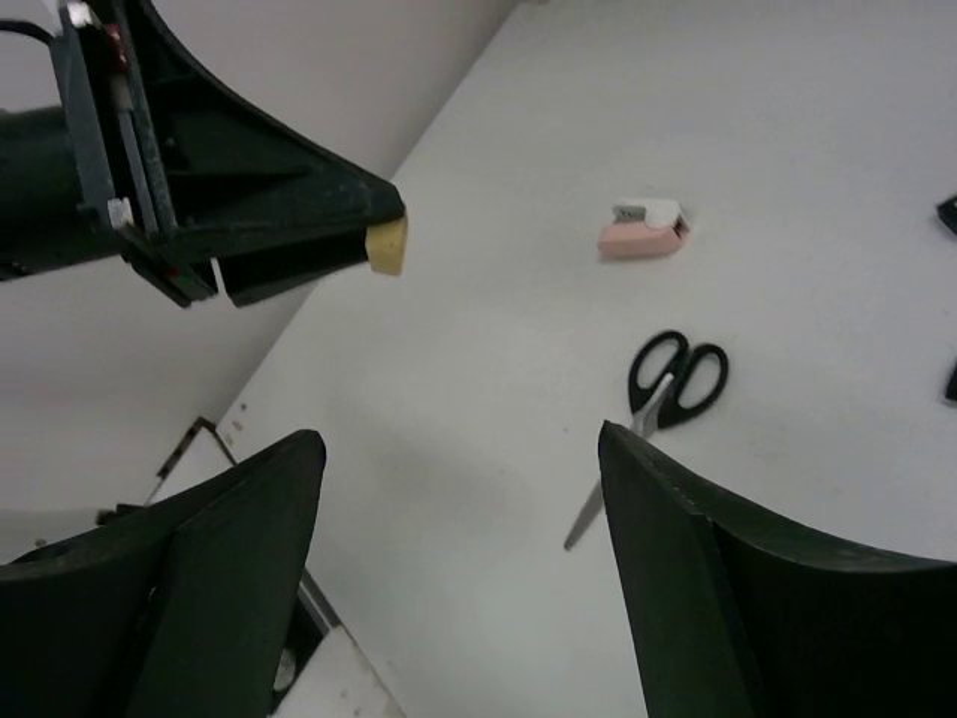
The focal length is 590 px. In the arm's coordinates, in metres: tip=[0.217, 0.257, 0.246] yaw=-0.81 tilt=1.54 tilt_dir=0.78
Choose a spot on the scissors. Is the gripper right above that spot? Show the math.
Scissors: pixel (655, 407)
Where the gripper would land: (733, 626)
Error right in the picture ≈ -0.013 m
Error up in the picture ≈ 0.131 m
Picture right, in the arm's axes = (cos(yaw), sin(yaw)) = (cos(-0.81), sin(-0.81)) = (0.689, -0.724)
Picture up, in the arm's axes = (-sin(yaw), cos(yaw)) = (0.724, 0.689)
Move = error right × picture right + error up × picture up = -0.013 × (0.689, -0.724) + 0.131 × (0.724, 0.689) = (0.086, 0.100) m
Goal = tip + move = (0.217, 0.257) + (0.086, 0.100) = (0.303, 0.357) m
Length of the move = √(0.086² + 0.100²) = 0.132 m
Lined up (within 0.02 m)? 0.132 ≥ 0.02, so no
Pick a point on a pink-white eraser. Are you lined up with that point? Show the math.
Pink-white eraser: pixel (649, 228)
Where the gripper would land: (733, 626)
Error right in the picture ≈ 0.018 m (measured in the arm's xy plane; from this camera angle, the point appears left of the landing spot)
Error up in the picture ≈ 0.260 m
Picture right, in the arm's axes = (cos(yaw), sin(yaw)) = (cos(-0.81), sin(-0.81)) = (0.689, -0.724)
Picture up, in the arm's axes = (-sin(yaw), cos(yaw)) = (0.724, 0.689)
Move = error right × picture right + error up × picture up = 0.018 × (0.689, -0.724) + 0.260 × (0.724, 0.689) = (0.201, 0.166) m
Goal = tip + move = (0.217, 0.257) + (0.201, 0.166) = (0.418, 0.423) m
Length of the move = √(0.201² + 0.166²) = 0.261 m
Lined up (within 0.02 m)? 0.261 ≥ 0.02, so no
